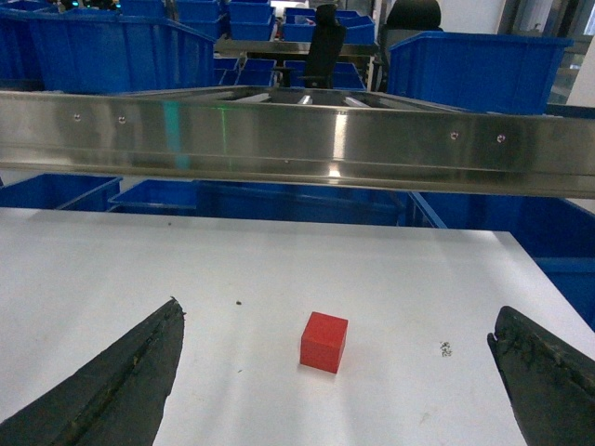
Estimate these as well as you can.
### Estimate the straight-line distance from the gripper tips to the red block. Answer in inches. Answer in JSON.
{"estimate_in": 9.3}

